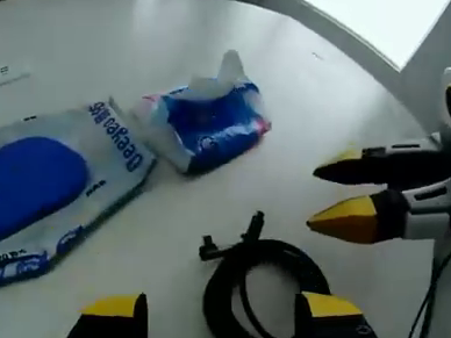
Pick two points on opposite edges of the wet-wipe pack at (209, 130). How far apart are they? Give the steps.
True size ~ 8.2 cm
Endpoints: (185, 86), (227, 161)
Size in the image = sqrt((227 - 185)**2 + (161 - 86)**2) = 86 px
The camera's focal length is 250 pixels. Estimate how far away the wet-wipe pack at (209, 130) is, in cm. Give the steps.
Depth = focal length * true size / size in the image = 250 * 8.2 / 86 = 23.8 cm
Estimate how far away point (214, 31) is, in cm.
44.7
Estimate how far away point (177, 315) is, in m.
0.147
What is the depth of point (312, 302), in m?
0.094
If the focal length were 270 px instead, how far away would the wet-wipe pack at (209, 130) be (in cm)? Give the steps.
Depth = focal length * true size / size in the image = 270 * 8.2 / 86 = 25.7 cm
